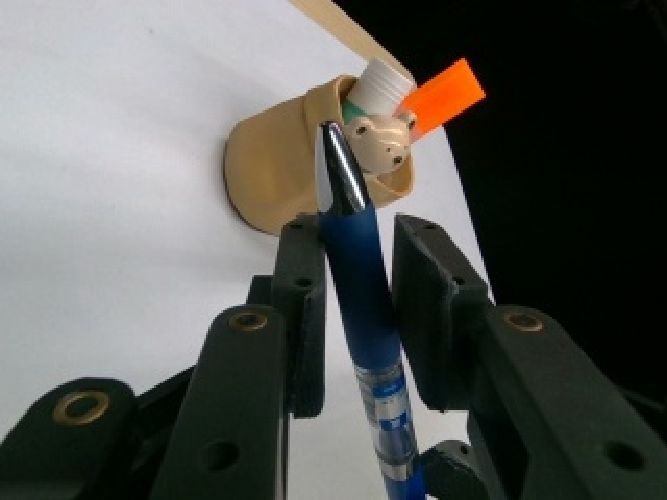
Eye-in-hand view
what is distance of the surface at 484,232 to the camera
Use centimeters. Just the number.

120.4

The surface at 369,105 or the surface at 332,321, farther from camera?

surface at 332,321

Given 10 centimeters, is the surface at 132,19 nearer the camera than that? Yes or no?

No.

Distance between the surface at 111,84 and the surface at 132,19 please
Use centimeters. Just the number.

4.8

